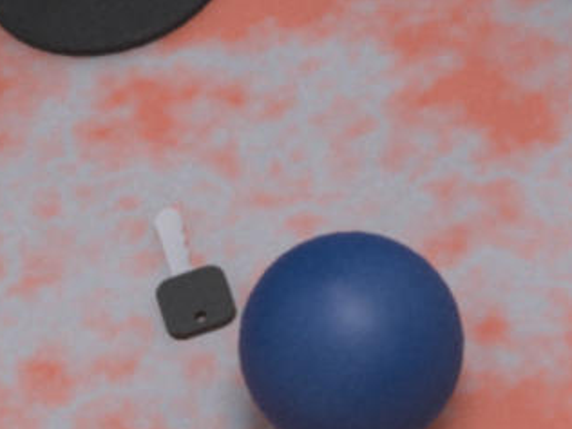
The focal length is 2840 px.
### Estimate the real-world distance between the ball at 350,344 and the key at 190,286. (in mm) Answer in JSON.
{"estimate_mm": 107}

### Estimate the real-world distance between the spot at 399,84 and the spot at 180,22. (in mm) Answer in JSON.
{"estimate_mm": 82}

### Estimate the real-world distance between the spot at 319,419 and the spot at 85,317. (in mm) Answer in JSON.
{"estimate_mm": 120}

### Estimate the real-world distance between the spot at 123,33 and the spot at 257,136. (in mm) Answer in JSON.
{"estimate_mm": 64}

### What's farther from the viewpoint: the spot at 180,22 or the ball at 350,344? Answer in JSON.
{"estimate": "spot at 180,22"}

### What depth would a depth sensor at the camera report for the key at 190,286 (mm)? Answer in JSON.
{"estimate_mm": 899}

